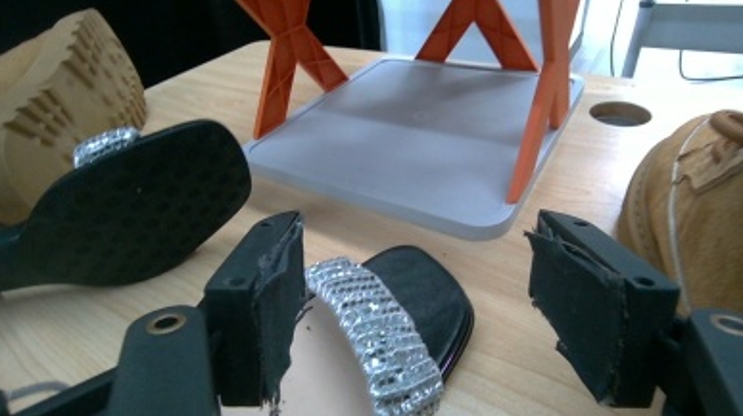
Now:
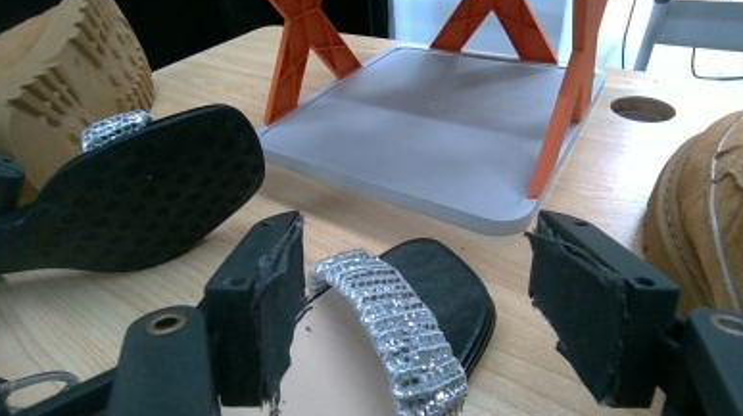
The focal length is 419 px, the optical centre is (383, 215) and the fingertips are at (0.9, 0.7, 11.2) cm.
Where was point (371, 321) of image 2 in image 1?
[350, 325]
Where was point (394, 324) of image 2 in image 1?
[371, 328]
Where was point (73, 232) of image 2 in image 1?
[67, 247]
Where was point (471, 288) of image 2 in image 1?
[450, 292]
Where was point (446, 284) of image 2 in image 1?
[426, 289]
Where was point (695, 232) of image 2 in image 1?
[659, 232]
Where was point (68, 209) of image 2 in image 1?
[60, 224]
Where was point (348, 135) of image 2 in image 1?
[335, 146]
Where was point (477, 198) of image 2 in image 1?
[458, 205]
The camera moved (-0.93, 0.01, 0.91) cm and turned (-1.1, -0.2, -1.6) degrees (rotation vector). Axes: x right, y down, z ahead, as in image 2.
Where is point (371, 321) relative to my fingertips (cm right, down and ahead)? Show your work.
In image 1: (350, 325)
Lens distortion: small
Corrected for the turn = (350, 325) rotated by (1.1, 0.2, 1.6) degrees = (349, 315)
Parallax in x = 349 - 371 = -22 px
Pixels from centre = 349 - 383 = -34 px
Depth = (focal length * move right - pixels from centre * move ahead) / parallax = (419 * (-0.93) - (-34) * 0.91) / (-22) = (-389.67 - (-30.94)) / (-22) = -358.73 / (-22) = 16.3 cm
Right of the camera = (x - centre x) * depth / focal length = (371 - 383) * 16.3 / 419 = -0.5 cm
Down from the camera = (y - centre y) * depth / focal length = (321 - 215) * 16.3 / 419 = 4.1 cm
From the fingertips = (right, down, depth) - fingertips = (-0.5, 4.1, 16.3) - (0.9, 0.7, 11.2) = (-1.4, 3.4, 5.1) cm
Would the fingertips close on that exact spot? no
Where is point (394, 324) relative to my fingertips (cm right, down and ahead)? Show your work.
In image 1: (371, 328)
Lens distortion: small
Corrected for the turn = (371, 328) rotated by (1.1, 0.2, 1.6) degrees = (369, 319)
Parallax in x = 369 - 394 = -25 px
Pixels from centre = 369 - 383 = -14 px
Depth = (focal length * move right - pixels from centre * move ahead) / parallax = (419 * (-0.93) - (-14) * 0.91) / (-25) = (-389.67 - (-12.74)) / (-25) = -376.93 / (-25) = 15.1 cm
Right of the camera = (x - centre x) * depth / focal length = (394 - 383) * 15.1 / 419 = 0.4 cm
Down from the camera = (y - centre y) * depth / focal length = (324 - 215) * 15.1 / 419 = 3.9 cm
From the fingertips = (right, down, depth) - fingertips = (0.4, 3.9, 15.1) - (0.9, 0.7, 11.2) = (-0.5, 3.2, 3.9) cm
Would the fingertips close on that exact spot? no
